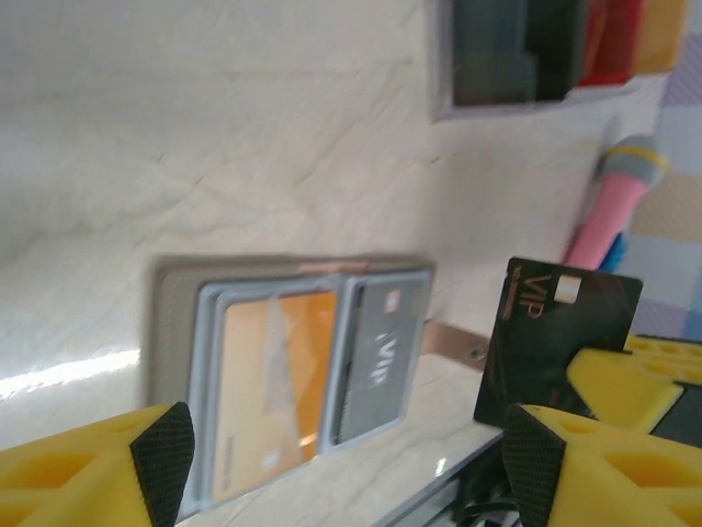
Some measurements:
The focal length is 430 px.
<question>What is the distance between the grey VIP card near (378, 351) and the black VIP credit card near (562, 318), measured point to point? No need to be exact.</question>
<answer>~0.09 m</answer>
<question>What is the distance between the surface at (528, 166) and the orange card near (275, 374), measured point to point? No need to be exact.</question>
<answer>~0.24 m</answer>
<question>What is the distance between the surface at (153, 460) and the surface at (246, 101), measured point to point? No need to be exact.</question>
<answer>~0.12 m</answer>
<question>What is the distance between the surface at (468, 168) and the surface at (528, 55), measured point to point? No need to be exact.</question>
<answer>~0.08 m</answer>
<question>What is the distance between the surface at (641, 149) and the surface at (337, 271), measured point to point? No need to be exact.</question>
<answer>~0.34 m</answer>
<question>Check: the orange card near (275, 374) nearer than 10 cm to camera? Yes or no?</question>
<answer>no</answer>
